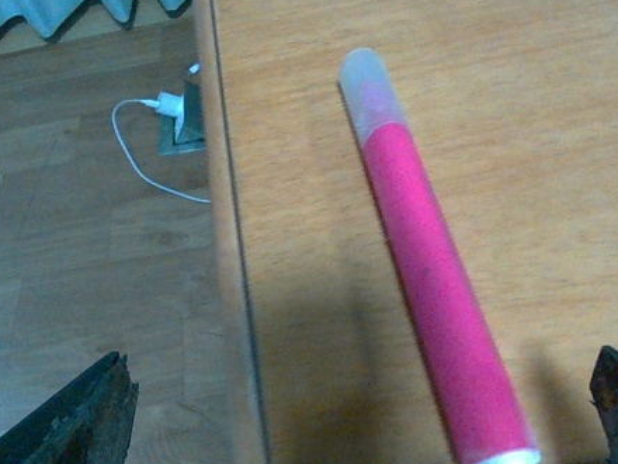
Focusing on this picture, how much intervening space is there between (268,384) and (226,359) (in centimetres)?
1.8

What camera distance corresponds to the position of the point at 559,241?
0.149m

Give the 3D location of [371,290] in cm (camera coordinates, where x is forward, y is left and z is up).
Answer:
(14.8, -1.6, -1.5)

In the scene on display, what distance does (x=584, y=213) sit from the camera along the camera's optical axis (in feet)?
0.501

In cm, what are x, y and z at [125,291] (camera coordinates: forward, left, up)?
(77.2, 25.5, -8.3)

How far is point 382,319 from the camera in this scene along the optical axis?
14.2 centimetres

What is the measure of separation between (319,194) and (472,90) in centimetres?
6.4

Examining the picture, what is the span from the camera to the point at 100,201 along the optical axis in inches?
34.08

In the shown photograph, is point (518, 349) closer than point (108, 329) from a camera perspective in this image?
Yes

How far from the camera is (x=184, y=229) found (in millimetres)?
821

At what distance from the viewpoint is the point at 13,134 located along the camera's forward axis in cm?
96.3

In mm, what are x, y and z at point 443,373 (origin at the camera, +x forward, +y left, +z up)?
(121, -29, -31)

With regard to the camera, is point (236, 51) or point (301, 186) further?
point (236, 51)

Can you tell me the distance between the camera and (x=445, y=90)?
0.616 feet

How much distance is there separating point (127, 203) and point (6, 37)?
52.4cm

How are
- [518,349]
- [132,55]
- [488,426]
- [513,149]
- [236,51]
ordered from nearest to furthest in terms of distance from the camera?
[488,426] → [518,349] → [513,149] → [236,51] → [132,55]

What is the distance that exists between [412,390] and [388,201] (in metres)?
0.050

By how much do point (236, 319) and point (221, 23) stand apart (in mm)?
133

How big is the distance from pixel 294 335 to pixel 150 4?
112.0 cm

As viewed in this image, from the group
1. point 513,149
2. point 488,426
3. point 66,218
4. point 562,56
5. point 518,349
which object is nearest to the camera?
point 488,426

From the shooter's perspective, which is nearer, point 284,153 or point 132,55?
point 284,153

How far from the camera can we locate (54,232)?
33.19 inches

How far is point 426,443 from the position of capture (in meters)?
0.123
